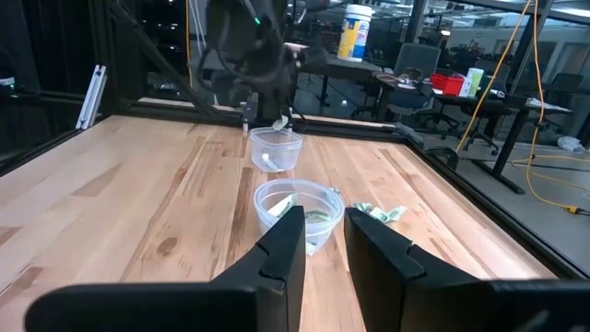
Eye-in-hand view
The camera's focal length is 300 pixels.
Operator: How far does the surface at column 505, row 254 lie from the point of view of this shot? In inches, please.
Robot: Looks like 16 inches.
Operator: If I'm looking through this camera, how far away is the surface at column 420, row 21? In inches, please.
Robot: It's about 136 inches away.
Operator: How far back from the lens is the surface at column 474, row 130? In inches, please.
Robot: The surface at column 474, row 130 sits about 135 inches away.
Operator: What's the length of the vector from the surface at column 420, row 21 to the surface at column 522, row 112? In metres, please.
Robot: My estimate is 1.58 metres.
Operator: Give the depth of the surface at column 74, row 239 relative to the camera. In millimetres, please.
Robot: Approximately 324 millimetres.
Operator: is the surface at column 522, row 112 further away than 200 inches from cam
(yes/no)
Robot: No.
